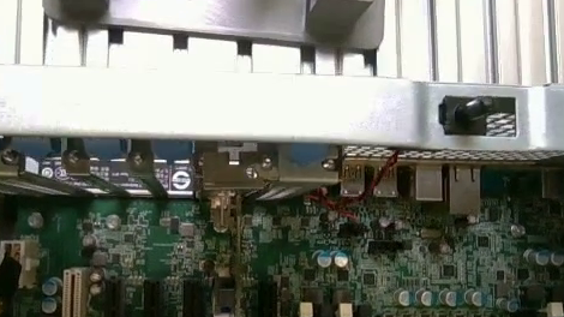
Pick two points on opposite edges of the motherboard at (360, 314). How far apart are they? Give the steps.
True size ≈ 29.2 cm
Endpoints: (14, 312), (562, 316)
Size in the image = √((562 − 14)² + (316 − 312)²) = 548 px
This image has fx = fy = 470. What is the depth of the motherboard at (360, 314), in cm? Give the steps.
Distance from the camera = focal length × true size ÷ size in the image = 470 × 29.2 ÷ 548 = 25.0 cm
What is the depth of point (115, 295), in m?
0.250
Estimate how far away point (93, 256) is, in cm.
25.6
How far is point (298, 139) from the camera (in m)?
0.111
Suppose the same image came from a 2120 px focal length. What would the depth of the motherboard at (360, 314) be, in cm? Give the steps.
Distance from the camera = focal length × true size ÷ size in the image = 2120 × 29.2 ÷ 548 = 113.0 cm
